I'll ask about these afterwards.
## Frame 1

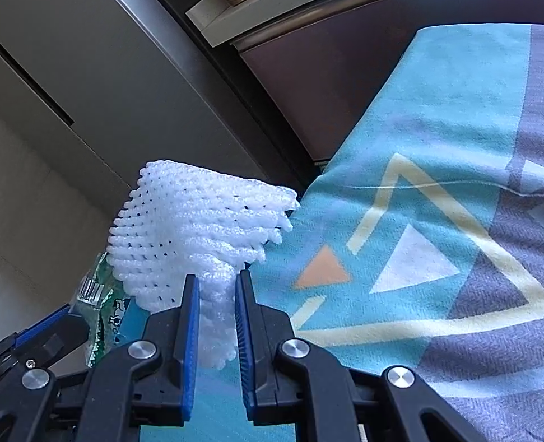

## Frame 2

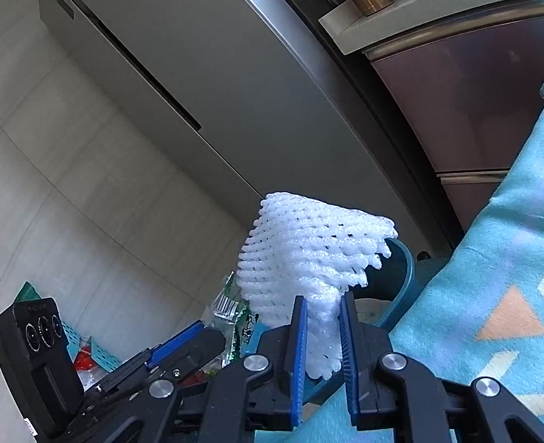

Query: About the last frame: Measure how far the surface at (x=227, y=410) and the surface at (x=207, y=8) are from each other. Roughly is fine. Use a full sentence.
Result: Between the surface at (x=227, y=410) and the surface at (x=207, y=8), the distance is 595 mm.
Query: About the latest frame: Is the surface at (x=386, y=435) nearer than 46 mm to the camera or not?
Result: no
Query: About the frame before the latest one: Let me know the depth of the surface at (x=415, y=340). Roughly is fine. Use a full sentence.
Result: The surface at (x=415, y=340) is at a depth of 143 mm.
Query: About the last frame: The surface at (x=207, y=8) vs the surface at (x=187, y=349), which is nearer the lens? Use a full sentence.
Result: Between the surface at (x=207, y=8) and the surface at (x=187, y=349), the one more in the foreground is the surface at (x=187, y=349).
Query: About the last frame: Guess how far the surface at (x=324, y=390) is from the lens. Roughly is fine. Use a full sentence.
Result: The depth of the surface at (x=324, y=390) is 229 mm.
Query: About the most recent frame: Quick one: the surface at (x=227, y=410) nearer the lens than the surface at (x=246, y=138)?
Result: yes
